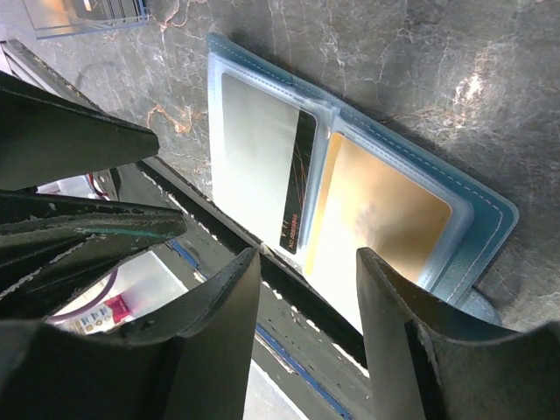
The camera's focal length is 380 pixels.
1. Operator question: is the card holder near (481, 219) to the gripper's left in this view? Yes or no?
no
